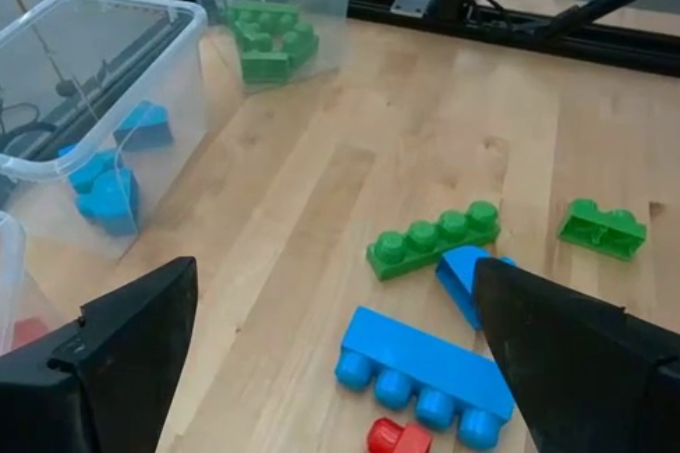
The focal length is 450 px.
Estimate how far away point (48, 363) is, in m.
0.062
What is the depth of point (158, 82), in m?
0.408
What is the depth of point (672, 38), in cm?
63.9
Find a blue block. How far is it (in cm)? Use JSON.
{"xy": [422, 367], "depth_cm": 33.8}
